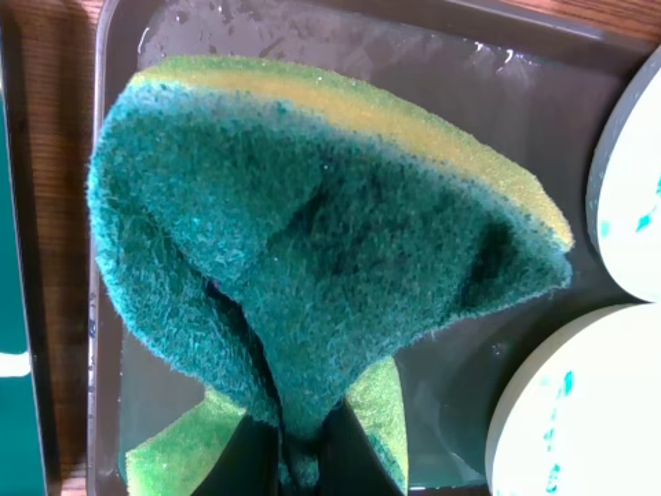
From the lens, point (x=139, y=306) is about 7.0 cm away.
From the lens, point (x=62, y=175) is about 18.0 cm away.
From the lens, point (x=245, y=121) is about 6.0 cm away.
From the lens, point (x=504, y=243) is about 6.9 cm away.
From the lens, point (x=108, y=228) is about 6.6 cm away.
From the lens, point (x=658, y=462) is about 33.7 cm away.
